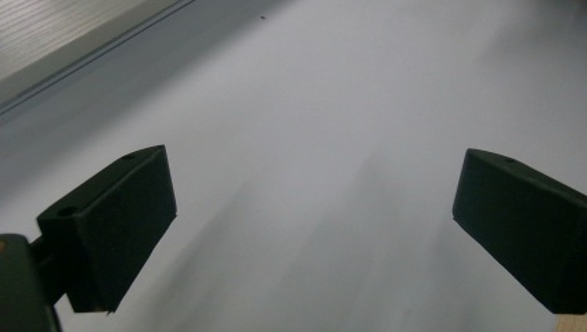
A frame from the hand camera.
what's the gap in depth from the spot at pixel 489,251 to the spot at pixel 486,262
Tell me briefly. Answer: The spot at pixel 486,262 sits 3.8 cm further back.
Of the spot at pixel 326,67 and the spot at pixel 266,183, which sits deeper in the scene? Tell me briefly. Answer: The spot at pixel 326,67 is the more distant one.
What's the distance from my viewpoint to the spot at pixel 201,71? Tell me briefly. Answer: It's about 16.2 cm away.
Tell me if the spot at pixel 359,224 is nearer to the camera than 30 cm. Answer yes or no. Answer: Yes.
Guess how far the spot at pixel 90,50 is from the lens. Tell me briefly. Answer: About 15.4 cm.
distance the spot at pixel 359,224 and the spot at pixel 266,183
Tell me briefly. Answer: Roughly 4.3 cm.
